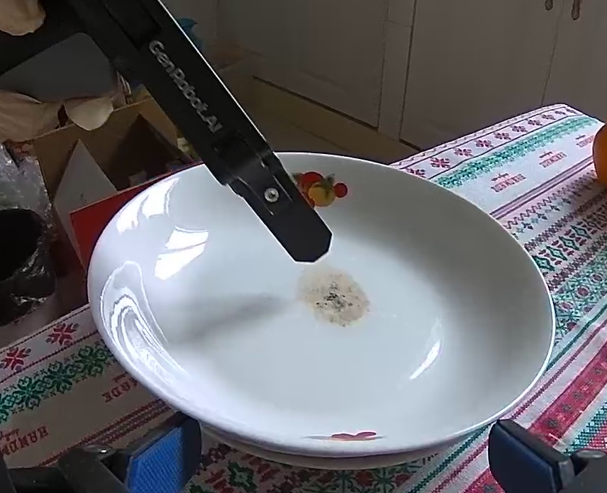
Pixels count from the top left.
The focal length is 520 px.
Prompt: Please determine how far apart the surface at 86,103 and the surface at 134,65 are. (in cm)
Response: 6.5 centimeters.

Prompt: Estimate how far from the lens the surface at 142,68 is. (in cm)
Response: 14.9 centimeters.

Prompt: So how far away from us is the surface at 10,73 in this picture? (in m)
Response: 0.184 meters.

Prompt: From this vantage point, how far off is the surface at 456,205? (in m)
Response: 0.227 meters.

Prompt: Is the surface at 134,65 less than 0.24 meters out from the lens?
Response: Yep.

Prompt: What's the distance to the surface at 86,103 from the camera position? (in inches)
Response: 8.0 inches.

